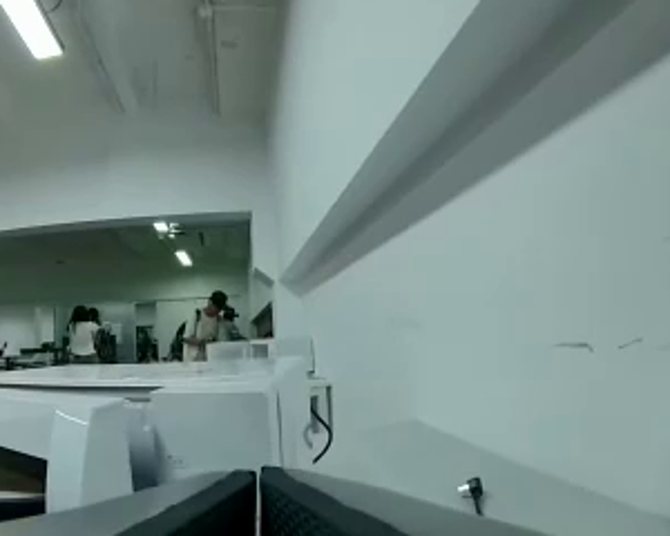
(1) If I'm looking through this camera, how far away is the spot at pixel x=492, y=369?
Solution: 0.70 m
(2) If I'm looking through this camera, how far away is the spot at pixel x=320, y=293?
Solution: 2.09 m
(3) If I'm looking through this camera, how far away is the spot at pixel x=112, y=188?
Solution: 2.49 m
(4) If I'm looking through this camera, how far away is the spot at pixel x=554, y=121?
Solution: 0.53 m
